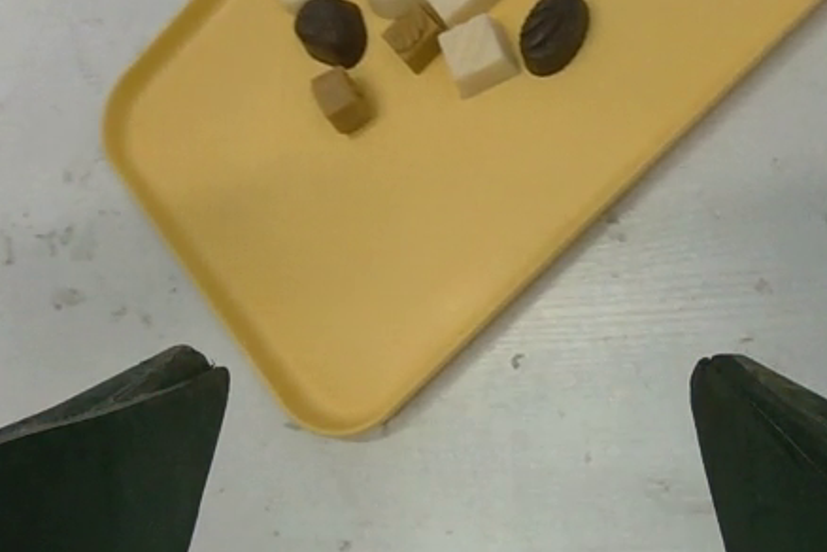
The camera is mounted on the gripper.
<question>Is the width of the cream cube at pixel (478, 55) too great for fingers that open to 0.01m? (Y/N)</question>
<answer>Y.</answer>
<question>Down or up in the picture: which way must the yellow tray at pixel (367, 241) go to end up at the cream cube at pixel (478, 55)?</question>
<answer>Up.</answer>
